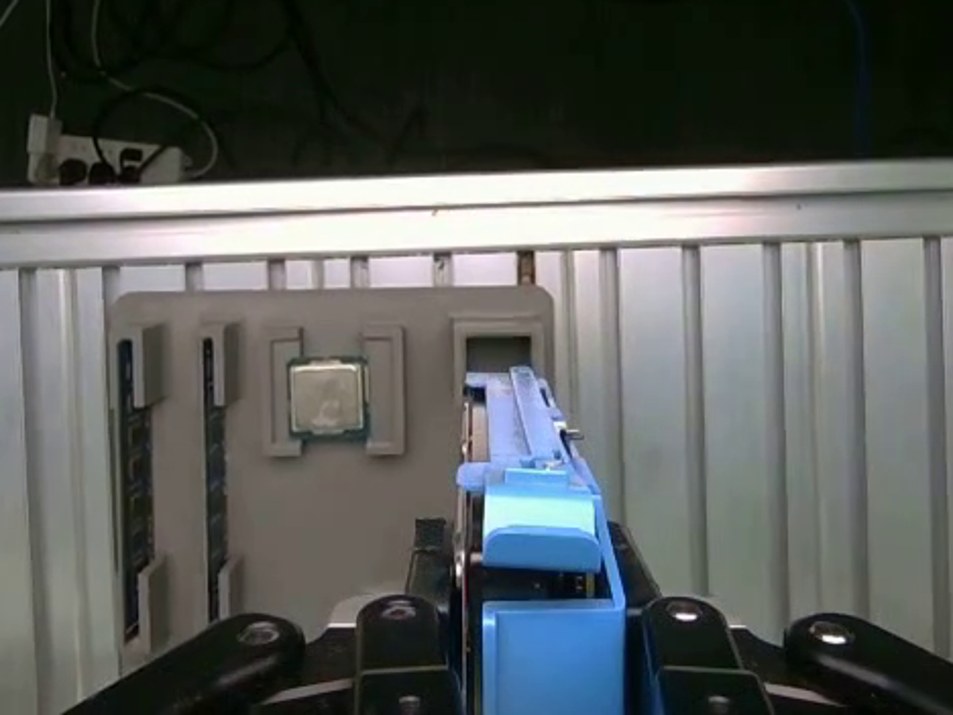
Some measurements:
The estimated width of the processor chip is 3.4 centimeters.
